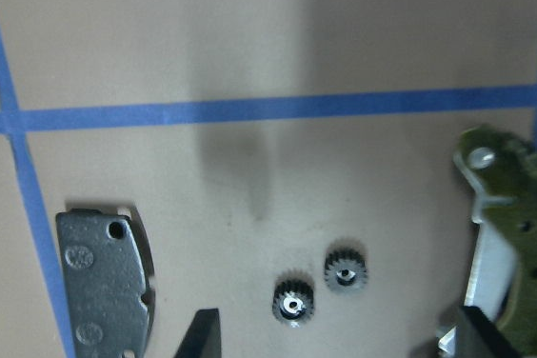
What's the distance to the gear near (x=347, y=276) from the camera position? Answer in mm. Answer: The depth is 221 millimeters.
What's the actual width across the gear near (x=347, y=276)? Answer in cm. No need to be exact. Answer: Roughly 2 centimeters.
